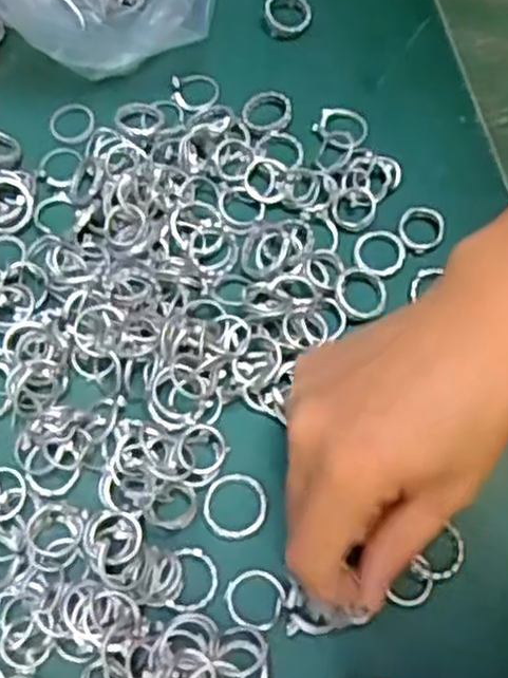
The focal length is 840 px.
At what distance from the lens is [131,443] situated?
1.110ft

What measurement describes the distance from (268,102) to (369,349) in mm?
173

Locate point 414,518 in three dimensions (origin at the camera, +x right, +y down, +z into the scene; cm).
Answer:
(5.3, 6.0, 28.0)

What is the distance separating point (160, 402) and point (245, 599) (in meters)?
0.085

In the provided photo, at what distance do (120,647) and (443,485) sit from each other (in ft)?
0.436

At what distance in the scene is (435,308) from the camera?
11.06 inches

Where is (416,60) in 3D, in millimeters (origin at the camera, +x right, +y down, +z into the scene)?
(79, -135, 408)

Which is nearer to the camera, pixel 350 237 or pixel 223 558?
pixel 223 558

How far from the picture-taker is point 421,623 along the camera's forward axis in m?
0.311

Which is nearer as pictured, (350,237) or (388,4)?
(350,237)

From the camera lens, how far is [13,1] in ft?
1.204

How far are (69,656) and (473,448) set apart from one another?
16.9 centimetres

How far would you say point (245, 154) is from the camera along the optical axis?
0.389m

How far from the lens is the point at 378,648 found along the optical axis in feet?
1.013

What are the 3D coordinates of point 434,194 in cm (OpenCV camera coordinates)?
(8.1, -6.5, 37.8)

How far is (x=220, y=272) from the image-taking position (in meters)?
0.370

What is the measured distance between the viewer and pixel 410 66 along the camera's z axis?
16.01 inches

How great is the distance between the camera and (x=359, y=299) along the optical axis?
0.364 metres

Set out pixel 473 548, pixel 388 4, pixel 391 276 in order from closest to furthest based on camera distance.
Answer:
1. pixel 473 548
2. pixel 391 276
3. pixel 388 4

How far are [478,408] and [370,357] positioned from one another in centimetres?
3.8

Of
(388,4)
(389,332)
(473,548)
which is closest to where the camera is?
(389,332)

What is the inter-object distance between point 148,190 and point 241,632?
19.0 centimetres

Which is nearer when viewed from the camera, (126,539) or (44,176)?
(126,539)
